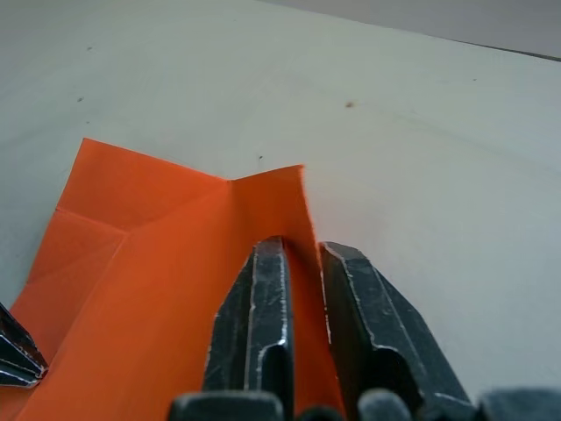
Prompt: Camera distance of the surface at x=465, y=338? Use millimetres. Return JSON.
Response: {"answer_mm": 96}

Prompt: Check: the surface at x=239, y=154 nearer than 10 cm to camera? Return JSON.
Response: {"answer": false}

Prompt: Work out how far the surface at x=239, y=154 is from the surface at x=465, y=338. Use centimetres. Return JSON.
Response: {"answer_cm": 11.0}

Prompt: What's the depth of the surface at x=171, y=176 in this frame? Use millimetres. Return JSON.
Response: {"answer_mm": 152}

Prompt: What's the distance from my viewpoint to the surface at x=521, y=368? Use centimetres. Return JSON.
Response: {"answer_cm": 9.0}

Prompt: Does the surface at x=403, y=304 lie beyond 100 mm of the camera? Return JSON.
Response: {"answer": false}

